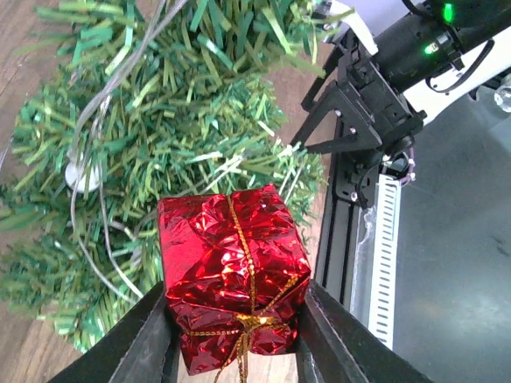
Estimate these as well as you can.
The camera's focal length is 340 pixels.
<question>To slide the white bulb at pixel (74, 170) to the nearest side edge of the photo, which way should it move, left or right?</question>
<answer>left</answer>
<question>Does a tool sliding straight from the shiny red gift ornament to the white bulb move toward the image's left edge?</question>
<answer>yes</answer>
